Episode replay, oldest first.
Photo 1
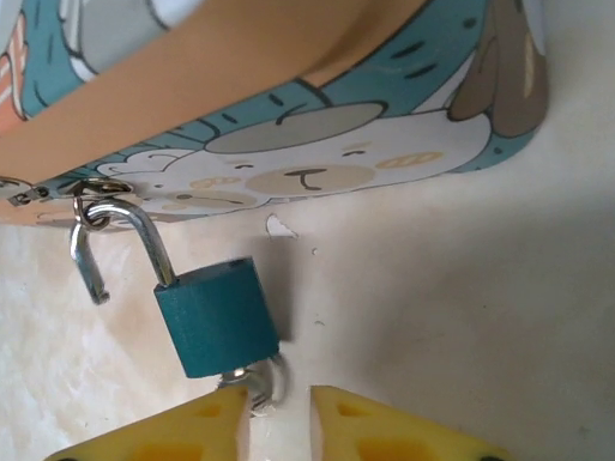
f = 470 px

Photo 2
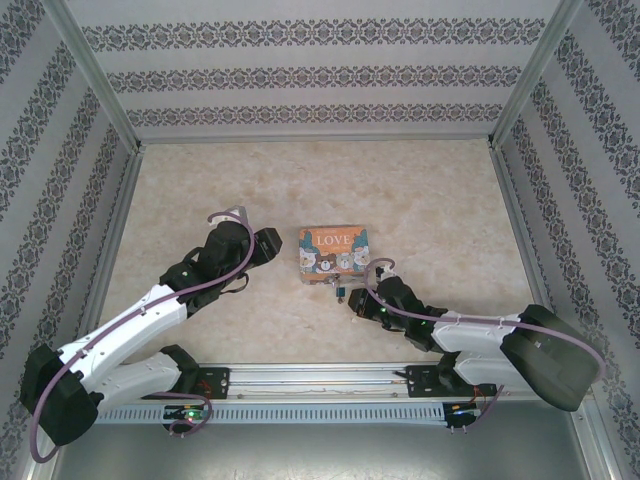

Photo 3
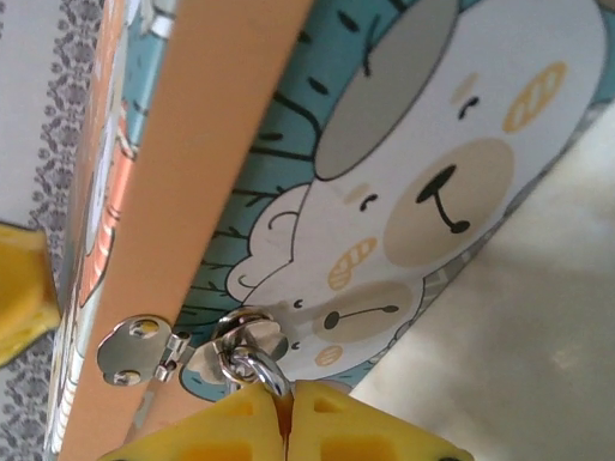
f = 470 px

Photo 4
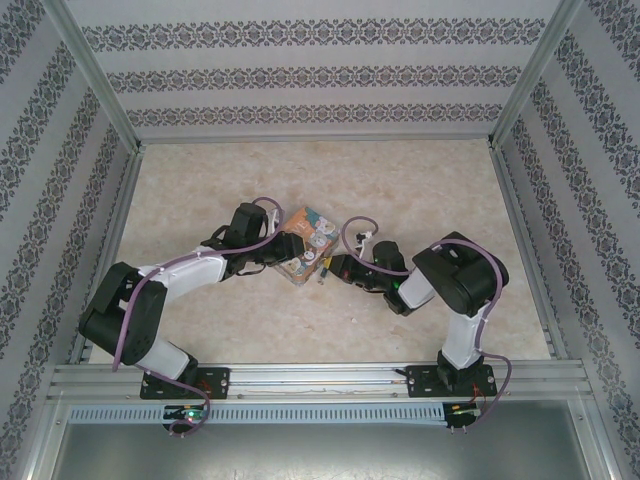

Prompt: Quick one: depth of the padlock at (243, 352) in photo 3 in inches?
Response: 3.7 inches.

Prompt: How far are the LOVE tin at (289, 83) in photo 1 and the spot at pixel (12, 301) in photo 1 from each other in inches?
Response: I get 10.0 inches.

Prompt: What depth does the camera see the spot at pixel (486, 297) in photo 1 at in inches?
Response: Approximately 3.5 inches.

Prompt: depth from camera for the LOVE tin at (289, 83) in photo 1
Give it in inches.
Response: Roughly 2.0 inches.

